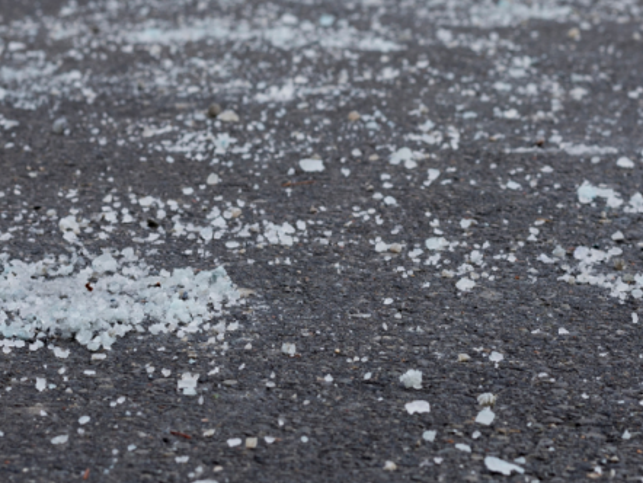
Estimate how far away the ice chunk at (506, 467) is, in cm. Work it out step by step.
Opposite edges: (483, 459), (523, 472)
True size: about 11.4 cm
Apparent size = sqrt((523 - 483)^2 + (472 - 459)^2) = 42 px
Focal length: about 980 px
Distance from the camera = focal length * true size / apparent size = 980 * 11.4 / 42 = 266.0 cm
